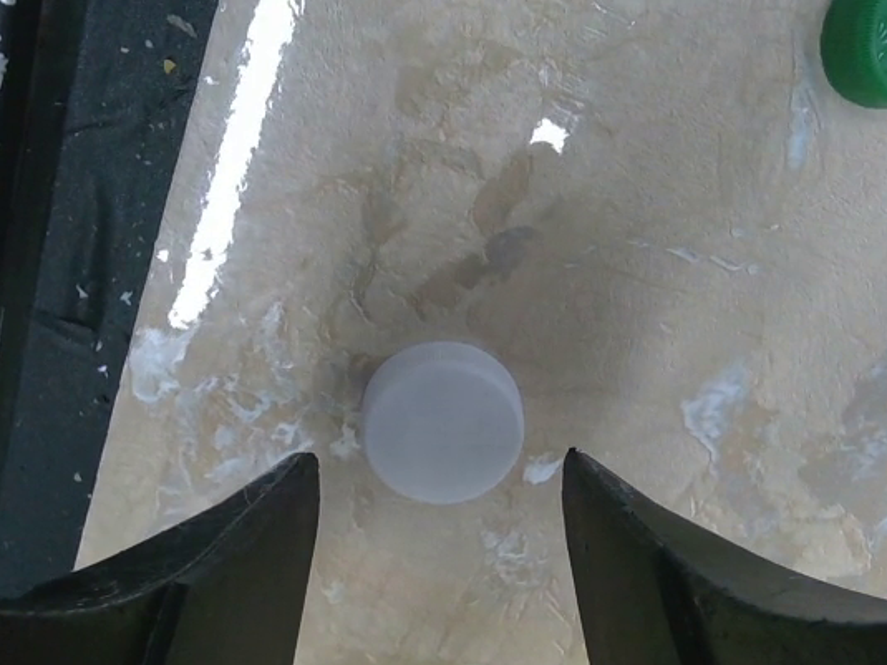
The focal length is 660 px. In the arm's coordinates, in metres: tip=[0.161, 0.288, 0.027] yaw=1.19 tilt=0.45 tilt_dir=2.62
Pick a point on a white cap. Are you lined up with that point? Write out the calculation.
White cap: pixel (443, 403)
Spot straight below the gripper: (435, 441)
Gap right in the picture ≈ 0.003 m
Gap up in the picture ≈ 0.010 m
Picture right, in the arm's axes = (cos(yaw), sin(yaw)) = (cos(1.19), sin(1.19)) = (0.372, 0.928)
Picture up, in the arm's axes = (-sin(yaw), cos(yaw)) = (-0.928, 0.372)
Move = gap right × picture right + gap up × picture up = 0.003 × (0.372, 0.928) + 0.010 × (-0.928, 0.372) = (-0.008, 0.007) m
New position = tip + move = (0.161, 0.288) + (-0.008, 0.007) = (0.153, 0.295) m
Length of the move = √((-0.008)² + 0.007²) = 0.011 m
Lined up (within 0.02 m)? 0.011 < 0.02, so yes
